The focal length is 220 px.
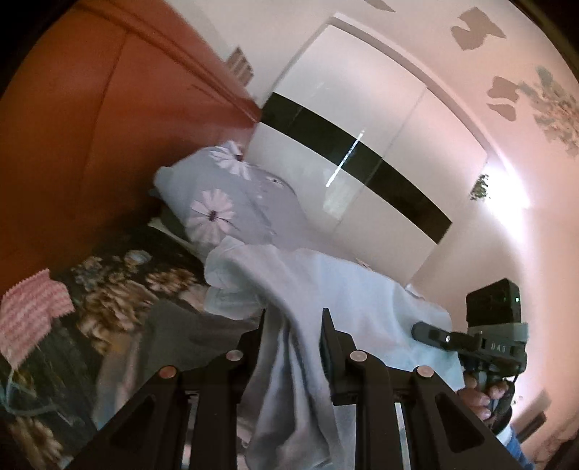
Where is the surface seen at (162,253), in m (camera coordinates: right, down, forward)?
(-0.394, 0.002, 0.589)

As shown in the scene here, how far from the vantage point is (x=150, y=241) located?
0.595 m

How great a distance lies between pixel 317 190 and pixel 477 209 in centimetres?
298.4

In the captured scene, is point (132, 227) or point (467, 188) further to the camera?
point (467, 188)

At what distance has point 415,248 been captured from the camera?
2015 mm

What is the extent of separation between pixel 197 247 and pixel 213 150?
1.059 feet

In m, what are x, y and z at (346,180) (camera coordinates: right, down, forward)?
(0.461, -0.623, 1.797)

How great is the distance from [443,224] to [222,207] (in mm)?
2198

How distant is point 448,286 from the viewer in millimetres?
2729

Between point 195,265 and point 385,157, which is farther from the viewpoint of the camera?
point 385,157

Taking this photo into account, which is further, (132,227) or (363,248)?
(363,248)

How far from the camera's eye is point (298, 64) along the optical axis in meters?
1.405

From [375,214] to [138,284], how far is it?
1.888 metres

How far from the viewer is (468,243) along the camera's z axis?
2671 mm

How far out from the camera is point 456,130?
153.3 cm

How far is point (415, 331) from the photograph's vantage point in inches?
7.04

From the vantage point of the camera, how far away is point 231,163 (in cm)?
68.0

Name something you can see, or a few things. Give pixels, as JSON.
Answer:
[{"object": "pale blue garment", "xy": [326, 286]}]
